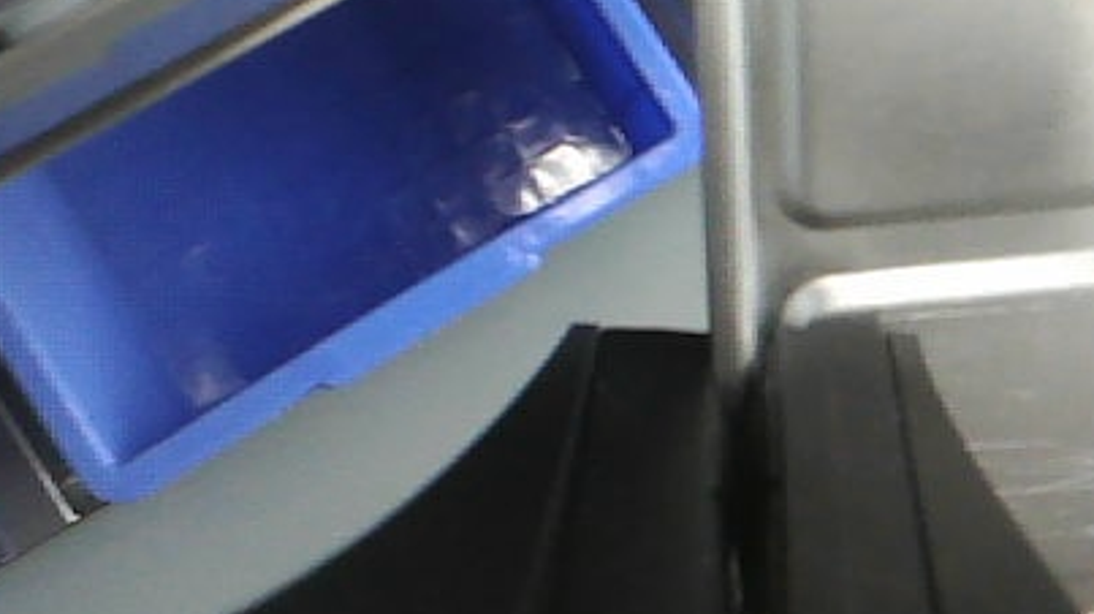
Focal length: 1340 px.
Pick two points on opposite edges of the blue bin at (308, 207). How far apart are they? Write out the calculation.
Real size ≈ 33.9 cm
Edge pixels: (13, 373), (646, 19)
Size in the image = √((646 - 13)² + (373 - 19)²) = 725 px
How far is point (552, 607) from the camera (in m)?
0.076
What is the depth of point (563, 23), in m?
0.802
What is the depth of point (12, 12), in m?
0.277
